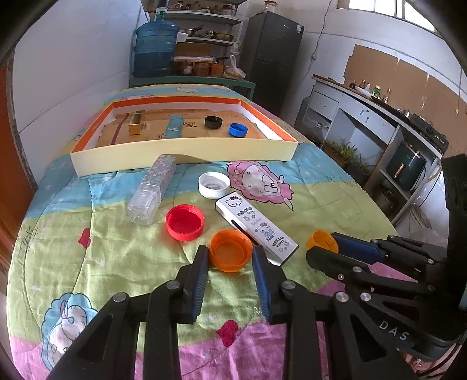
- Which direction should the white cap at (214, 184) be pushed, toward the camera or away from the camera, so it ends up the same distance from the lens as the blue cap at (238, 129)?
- Away from the camera.
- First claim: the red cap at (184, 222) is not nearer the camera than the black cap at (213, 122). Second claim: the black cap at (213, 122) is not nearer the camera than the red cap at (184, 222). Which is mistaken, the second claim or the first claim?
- The first claim.
